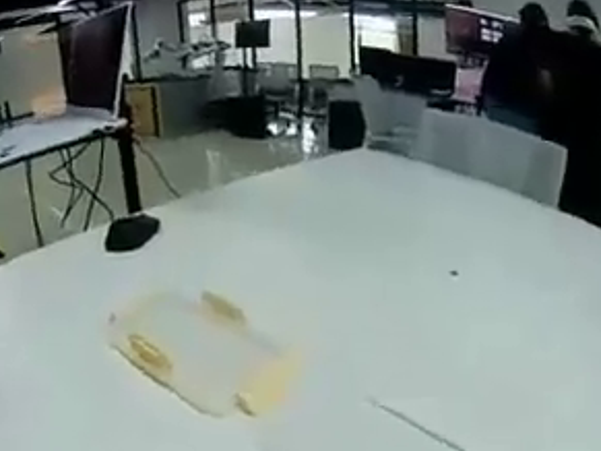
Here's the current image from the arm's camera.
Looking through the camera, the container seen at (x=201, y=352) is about 39.6 centimeters away.
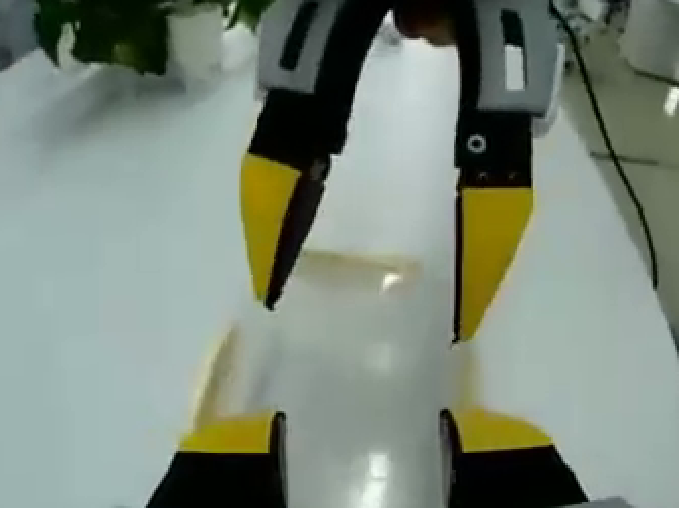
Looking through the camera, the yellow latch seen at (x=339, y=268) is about 31.3 centimeters away.
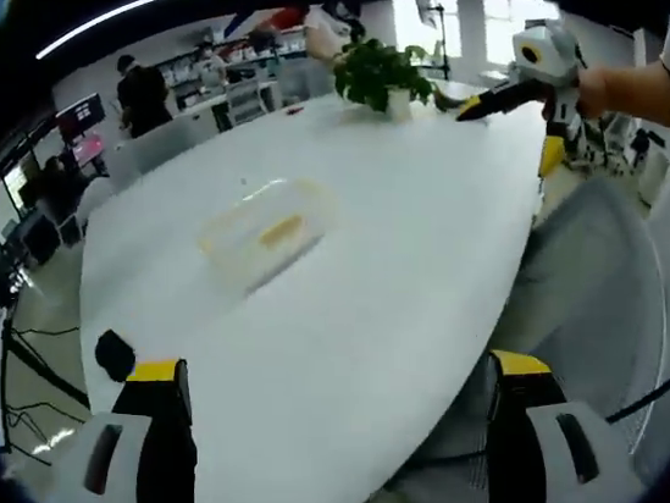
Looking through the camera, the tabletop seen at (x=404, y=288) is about 31.4 centimeters away.
